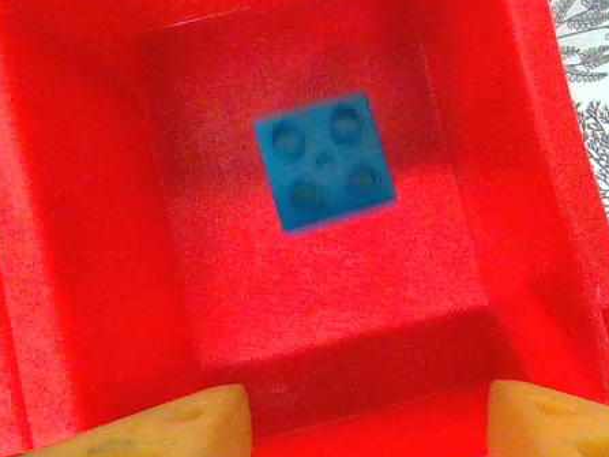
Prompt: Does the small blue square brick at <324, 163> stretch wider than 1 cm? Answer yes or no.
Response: Yes

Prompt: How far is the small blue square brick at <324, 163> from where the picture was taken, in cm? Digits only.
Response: 14.1

